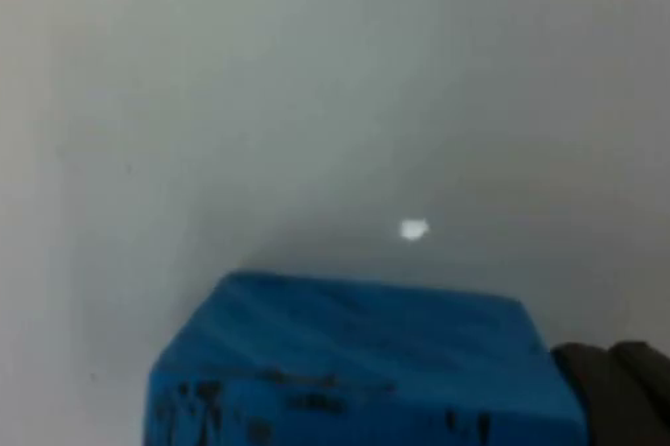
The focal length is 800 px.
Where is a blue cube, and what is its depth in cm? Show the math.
Position in the image: (363, 380)
Opposite edges: (151, 375), (561, 375)
Size in pixels = 561 - 151 = 410 px
Actual size ~ 5.3 cm
Distance from the camera = focal length * actual size / size in pixels = 800 * 5.3 / 410 = 10.3 cm
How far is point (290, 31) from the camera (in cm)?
13.6
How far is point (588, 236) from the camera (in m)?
0.13
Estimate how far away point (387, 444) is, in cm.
9.2
